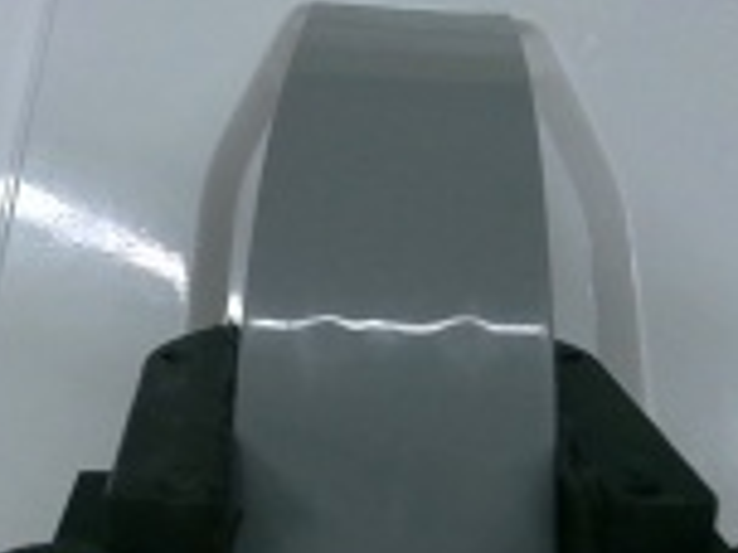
Operator: Tell me the distance from the viewpoint to point x=7, y=65. Measure in mm.
Robot: 152
Operator: Guess how far point x=298, y=419 is from the lens. Measure in mm.
Robot: 81
Operator: How much distance separates the camera from point x=575, y=409 (mm)?
Robot: 89
Operator: Please tell me the depth of point x=541, y=536 as seen from the camera. Measure in mm.
Robot: 79
Operator: How far off is point x=308, y=341 from whoever took this picture (mm)?
Robot: 83
Operator: Tell me the distance from the camera to point x=502, y=516. Measure in mm.
Robot: 80
Operator: Point x=730, y=65 is how far from the camera (mm)?
Robot: 169
